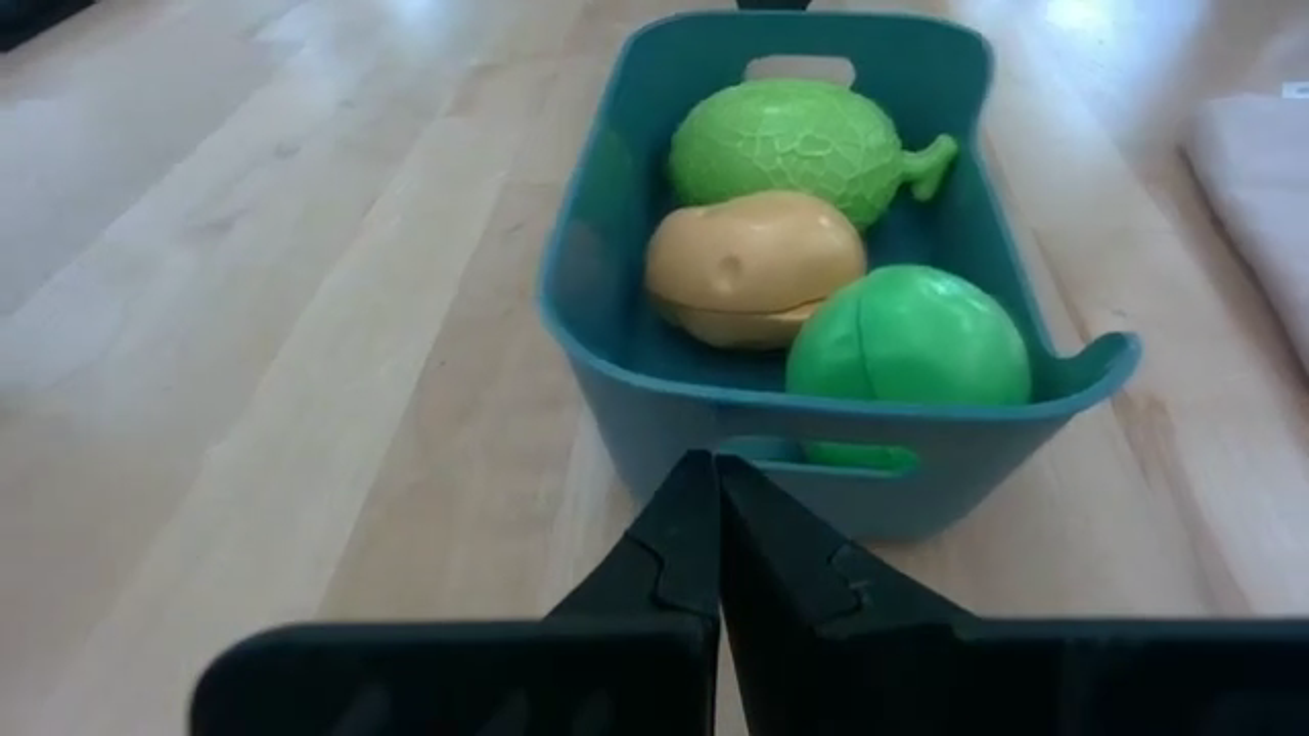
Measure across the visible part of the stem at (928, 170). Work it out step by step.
True size ≈ 1.5 cm
Opposite edges: (906, 181), (955, 157)
Size in pixels = sqrt((955 - 906)^2 + (181 - 157)^2) = 55 px
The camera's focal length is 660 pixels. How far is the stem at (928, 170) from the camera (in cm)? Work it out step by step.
Depth = focal length * true size / size in pixels = 660 * 1.5 / 55 = 18.0 cm
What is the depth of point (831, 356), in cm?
13.5
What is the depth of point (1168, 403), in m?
0.17
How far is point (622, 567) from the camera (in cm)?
6.8
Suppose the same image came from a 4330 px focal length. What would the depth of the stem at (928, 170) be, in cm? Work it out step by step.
Depth = focal length * true size / size in pixels = 4330 * 1.5 / 55 = 118.1 cm
